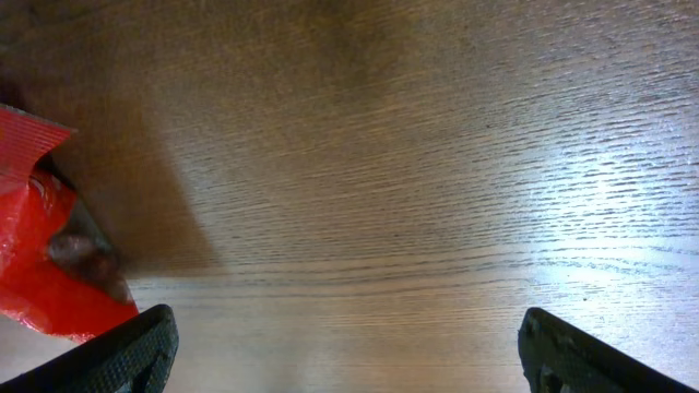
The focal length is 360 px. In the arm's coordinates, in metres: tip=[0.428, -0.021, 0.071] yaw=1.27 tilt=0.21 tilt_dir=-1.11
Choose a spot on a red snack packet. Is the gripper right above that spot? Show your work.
Red snack packet: at (49, 300)
Going straight down, the gripper lands at: (373, 180)
Error right in the picture: about -0.159 m
Error up in the picture: about -0.061 m
Picture right, in the arm's axes = (cos(yaw), sin(yaw)) = (cos(1.27), sin(1.27)) = (0.296, 0.955)
Picture up, in the arm's axes = (-sin(yaw), cos(yaw)) = (-0.955, 0.296)
Move = error right * picture right + error up * picture up = -0.159 * (0.296, 0.955) + (-0.061) * (-0.955, 0.296) = (0.011, -0.170) m
Goal = tip + move = (0.428, -0.021) + (0.011, -0.170) = (0.439, -0.191) m
Distance to move = sqrt(0.011^2 + (-0.170)^2) = 0.170 m
Lined up (within 0.02 m)? 0.170 >= 0.02, so no
